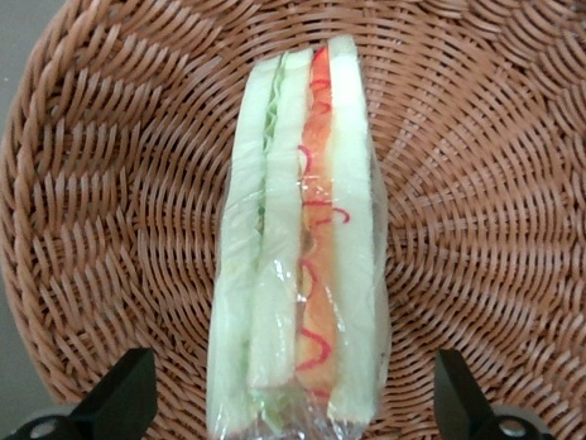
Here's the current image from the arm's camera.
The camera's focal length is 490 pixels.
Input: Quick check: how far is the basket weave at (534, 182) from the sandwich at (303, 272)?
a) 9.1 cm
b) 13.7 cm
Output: b
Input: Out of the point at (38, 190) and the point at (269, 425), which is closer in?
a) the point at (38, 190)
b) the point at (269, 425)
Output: b
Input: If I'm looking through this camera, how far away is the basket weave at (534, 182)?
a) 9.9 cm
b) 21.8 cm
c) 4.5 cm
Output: b
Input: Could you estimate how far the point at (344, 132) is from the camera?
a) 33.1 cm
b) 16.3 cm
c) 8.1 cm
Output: b
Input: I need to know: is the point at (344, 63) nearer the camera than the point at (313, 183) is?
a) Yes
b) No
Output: b
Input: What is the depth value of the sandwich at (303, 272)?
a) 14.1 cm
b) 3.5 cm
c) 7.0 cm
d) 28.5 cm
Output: a
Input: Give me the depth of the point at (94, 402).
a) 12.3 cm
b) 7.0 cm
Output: a
